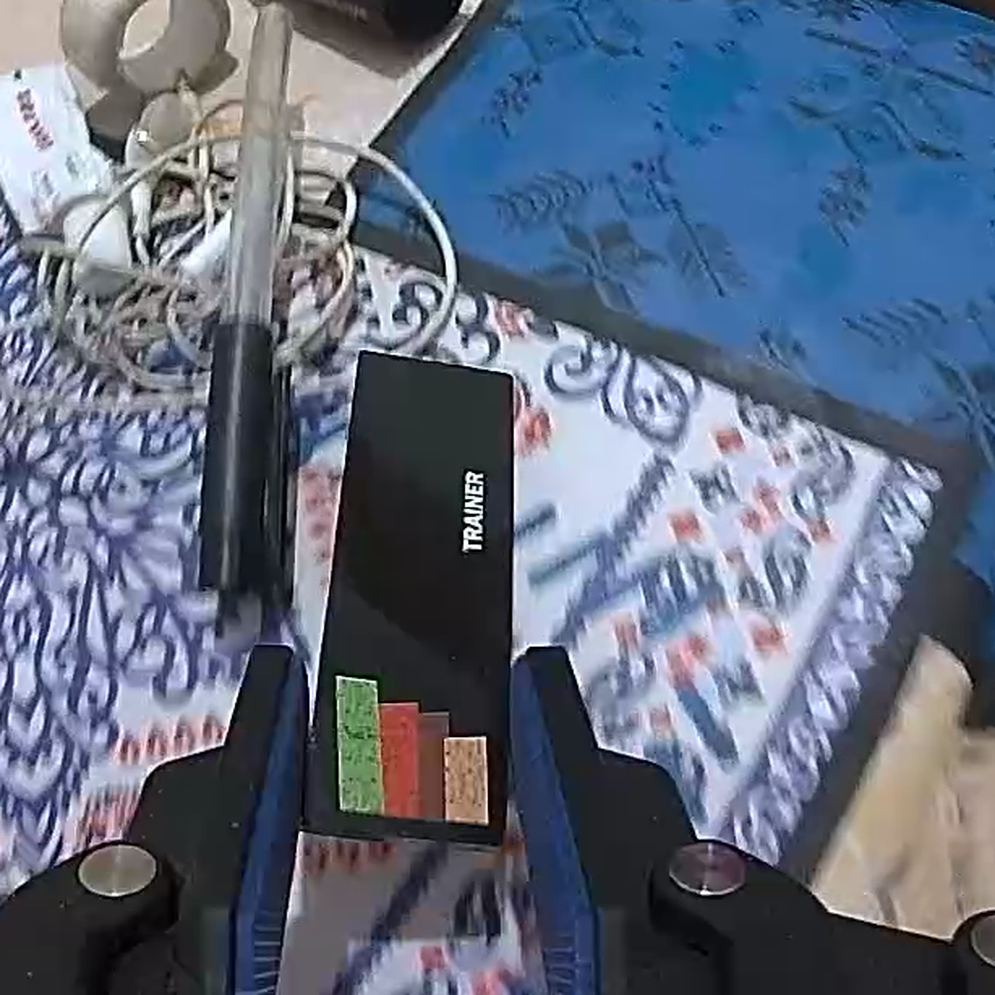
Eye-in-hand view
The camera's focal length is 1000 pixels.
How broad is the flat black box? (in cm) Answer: 2.5 cm
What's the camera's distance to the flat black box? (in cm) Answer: 13.4 cm
